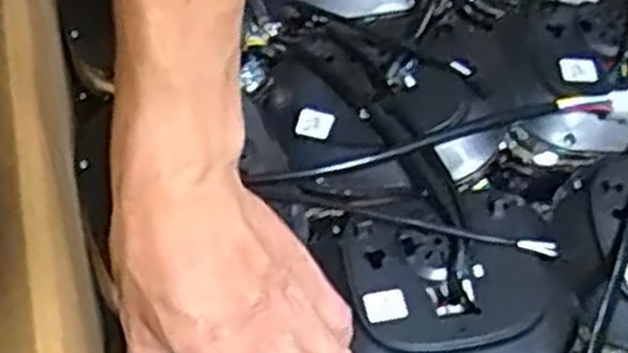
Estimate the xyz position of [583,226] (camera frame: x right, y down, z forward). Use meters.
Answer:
(0.152, 0.029, 0.534)

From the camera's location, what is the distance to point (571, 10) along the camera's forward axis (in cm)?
60.2

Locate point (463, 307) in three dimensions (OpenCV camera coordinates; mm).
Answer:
(82, 72, 518)

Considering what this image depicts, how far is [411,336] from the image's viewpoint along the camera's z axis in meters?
0.491

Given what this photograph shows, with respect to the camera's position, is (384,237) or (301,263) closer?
(301,263)

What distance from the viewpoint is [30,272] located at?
357 millimetres

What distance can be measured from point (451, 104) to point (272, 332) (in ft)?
0.647

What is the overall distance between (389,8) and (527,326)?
222 millimetres

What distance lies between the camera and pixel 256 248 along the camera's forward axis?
420 mm

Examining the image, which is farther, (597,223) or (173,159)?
(597,223)

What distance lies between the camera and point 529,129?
0.581m

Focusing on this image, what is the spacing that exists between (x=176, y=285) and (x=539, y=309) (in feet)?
0.713

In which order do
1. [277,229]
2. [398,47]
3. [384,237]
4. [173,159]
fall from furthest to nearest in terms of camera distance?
[398,47] > [384,237] > [277,229] > [173,159]

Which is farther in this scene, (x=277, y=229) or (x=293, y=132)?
(x=293, y=132)

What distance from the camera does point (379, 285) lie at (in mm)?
504

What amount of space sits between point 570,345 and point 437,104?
0.508ft

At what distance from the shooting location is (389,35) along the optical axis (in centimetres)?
57.4

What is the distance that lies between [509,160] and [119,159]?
29.6 centimetres

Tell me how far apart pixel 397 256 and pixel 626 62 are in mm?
208

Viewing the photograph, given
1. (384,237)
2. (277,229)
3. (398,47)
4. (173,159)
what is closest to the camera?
(173,159)

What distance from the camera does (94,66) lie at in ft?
1.836

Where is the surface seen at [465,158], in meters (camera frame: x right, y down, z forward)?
(0.086, -0.010, 0.533)

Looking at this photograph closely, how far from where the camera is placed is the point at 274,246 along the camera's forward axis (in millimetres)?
431
